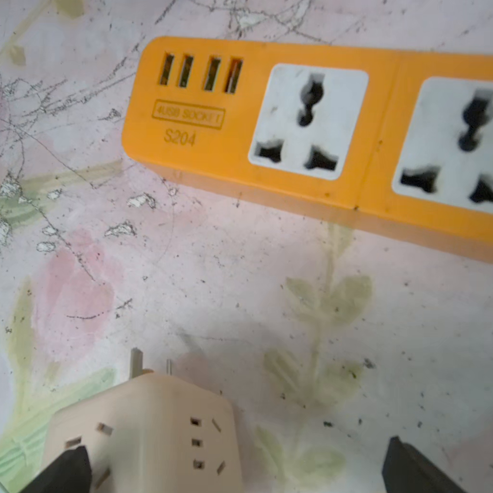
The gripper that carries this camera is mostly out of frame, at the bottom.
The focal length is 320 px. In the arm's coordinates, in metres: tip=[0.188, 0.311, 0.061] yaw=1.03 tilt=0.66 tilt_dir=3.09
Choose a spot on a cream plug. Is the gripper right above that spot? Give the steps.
Cream plug: at (156, 464)
Spot straight below the gripper: (275, 417)
Gap right in the picture: about -0.018 m
Gap up in the picture: about 0.002 m
Picture right, in the arm's axes = (cos(yaw), sin(yaw)) = (cos(1.03), sin(1.03)) = (0.515, 0.857)
Picture up, in the arm's axes = (-sin(yaw), cos(yaw)) = (-0.857, 0.515)
Move = gap right * picture right + gap up * picture up = -0.018 * (0.515, 0.857) + 0.002 * (-0.857, 0.515) = (-0.011, -0.014) m
Goal = tip + move = (0.188, 0.311) + (-0.011, -0.014) = (0.177, 0.297) m
Length of the move = sqrt((-0.011)^2 + (-0.014)^2) = 0.018 m
Lined up (within 0.02 m)? 0.018 < 0.02, so yes
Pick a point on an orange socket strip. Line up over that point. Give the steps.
Orange socket strip: at (376, 144)
Spot straight below the gripper: (275, 417)
Gap right in the picture: about 0.043 m
Gap up in the picture: about 0.092 m
Picture right, in the arm's axes = (cos(yaw), sin(yaw)) = (cos(1.03), sin(1.03)) = (0.515, 0.857)
Picture up, in the arm's axes = (-sin(yaw), cos(yaw)) = (-0.857, 0.515)
Move = gap right * picture right + gap up * picture up = 0.043 * (0.515, 0.857) + 0.092 * (-0.857, 0.515) = (-0.057, 0.084) m
Goal = tip + move = (0.188, 0.311) + (-0.057, 0.084) = (0.131, 0.395) m
Length of the move = sqrt((-0.057)^2 + 0.084^2) = 0.102 m
Already lined up (within 0.02 m)? 0.102 >= 0.02, so no
